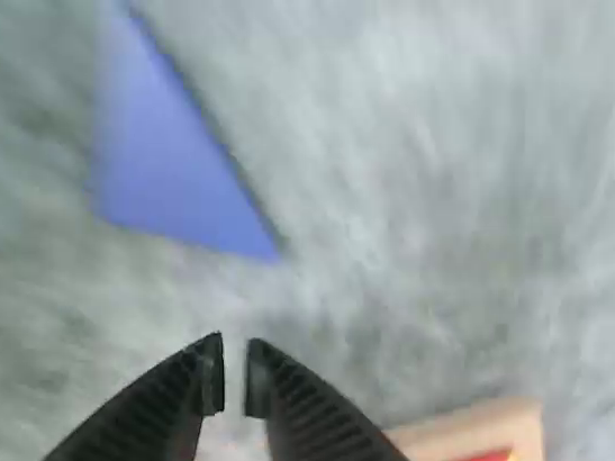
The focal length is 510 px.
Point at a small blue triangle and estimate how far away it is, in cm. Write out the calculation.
Pixel: (166, 179)
Edges: (94, 189), (205, 121)
Size in pixels = √((205 − 94)² + (189 − 121)²) = 130 px
Physical size ≈ 3.4 cm
Depth = focal length × physical size / size in pixels = 510 × 3.4 / 130 = 13.3 cm
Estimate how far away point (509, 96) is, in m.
0.131
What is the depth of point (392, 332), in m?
0.155
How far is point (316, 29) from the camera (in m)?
0.122
